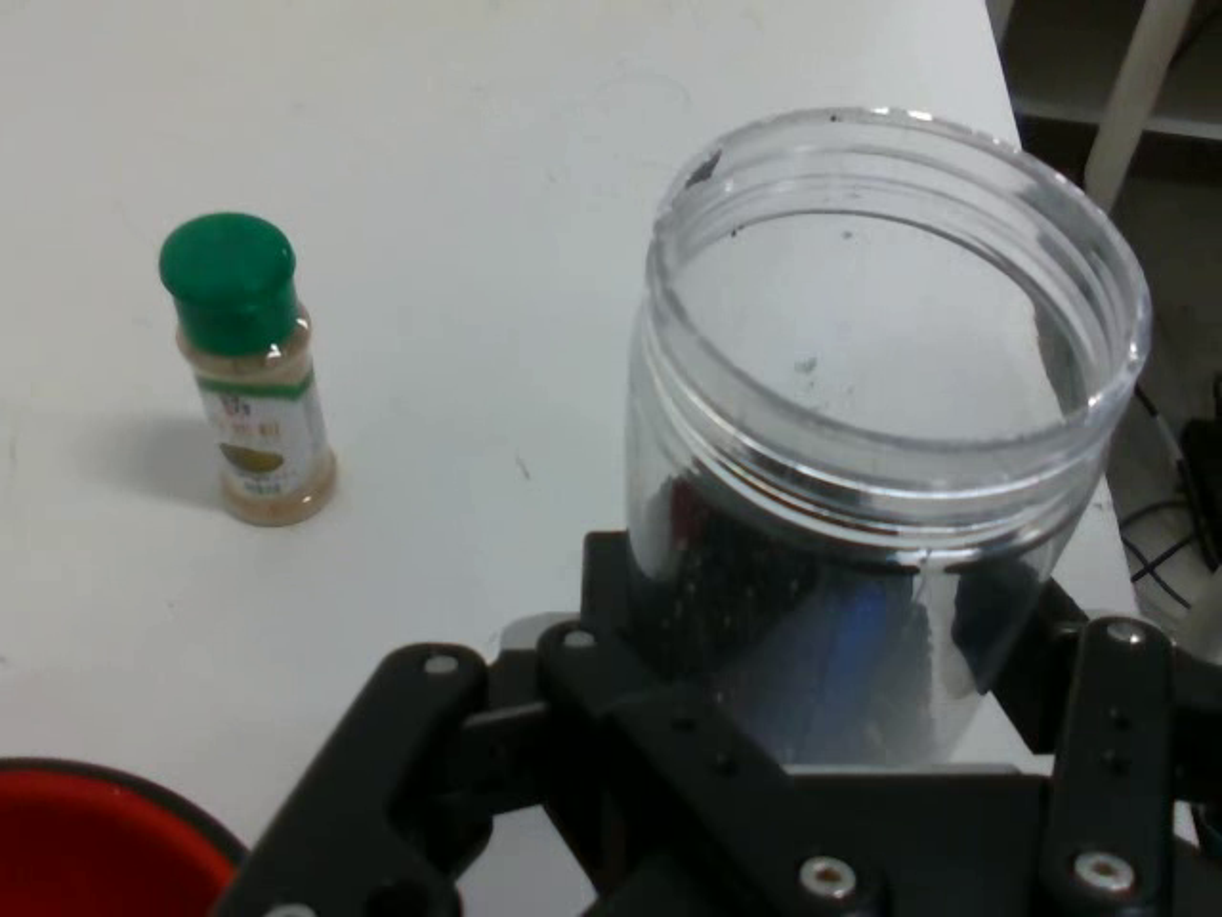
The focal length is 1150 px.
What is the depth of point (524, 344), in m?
0.454
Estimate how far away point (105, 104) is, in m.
0.551
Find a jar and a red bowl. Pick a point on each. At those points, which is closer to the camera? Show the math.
Jar: at (226, 262), depth: about 32.3 cm
Red bowl: at (100, 841), depth: about 26.6 cm
Comparison: 26.6 < 32.3
Closer to the camera: red bowl
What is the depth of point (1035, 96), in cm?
118.0
